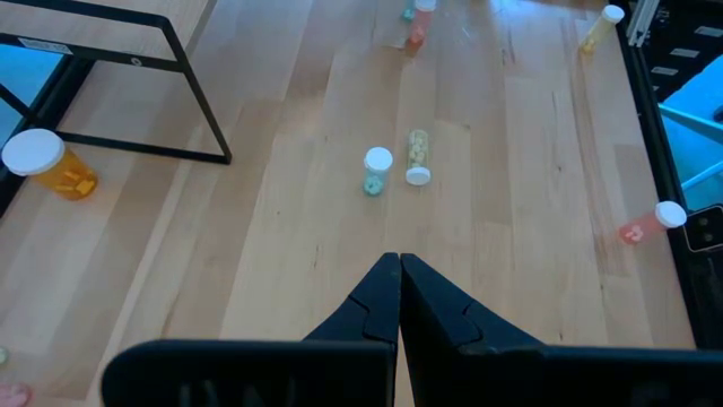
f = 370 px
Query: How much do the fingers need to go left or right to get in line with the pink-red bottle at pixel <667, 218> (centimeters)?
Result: The lateral move that lines the hand up with the pink-red bottle at pixel <667, 218> is 29 cm to the right.
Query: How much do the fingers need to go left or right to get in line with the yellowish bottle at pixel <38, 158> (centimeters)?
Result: The lateral move that lines the hand up with the yellowish bottle at pixel <38, 158> is 30 cm to the left.
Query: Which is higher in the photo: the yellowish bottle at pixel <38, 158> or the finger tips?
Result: The yellowish bottle at pixel <38, 158> is higher in the photo.
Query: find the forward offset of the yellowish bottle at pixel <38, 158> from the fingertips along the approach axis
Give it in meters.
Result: The fingertips would draw even with the yellowish bottle at pixel <38, 158> after a forward move of 0.22 m.
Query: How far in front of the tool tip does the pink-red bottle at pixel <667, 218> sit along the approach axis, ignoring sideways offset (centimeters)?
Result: The forward distance from the fingertips along the tool axis to the pink-red bottle at pixel <667, 218> is 24 cm.
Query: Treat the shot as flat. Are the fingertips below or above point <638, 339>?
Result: In the shot, the fingertips are above point <638, 339>.
